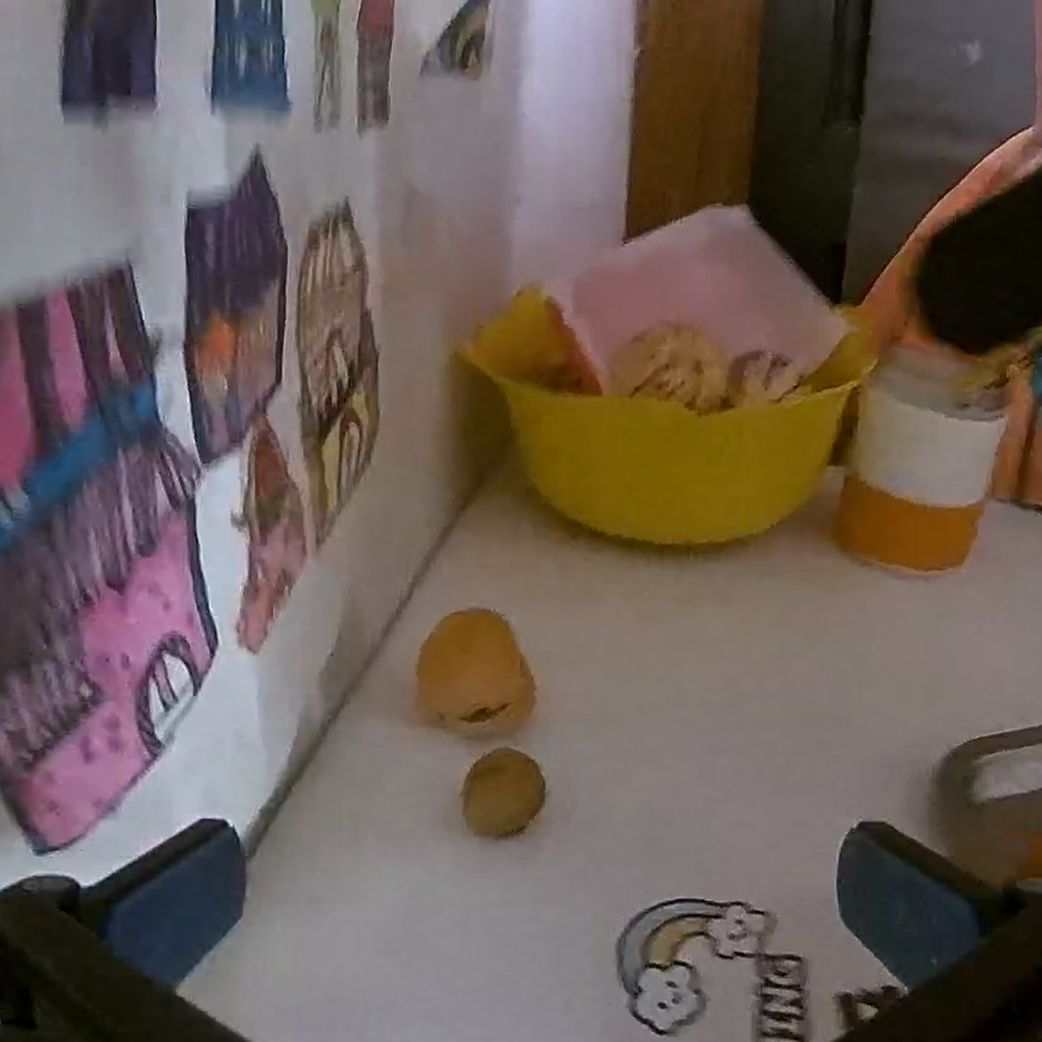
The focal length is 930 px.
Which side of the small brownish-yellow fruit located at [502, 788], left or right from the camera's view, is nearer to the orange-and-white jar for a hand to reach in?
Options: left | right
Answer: right
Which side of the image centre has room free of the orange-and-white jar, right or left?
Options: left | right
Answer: left
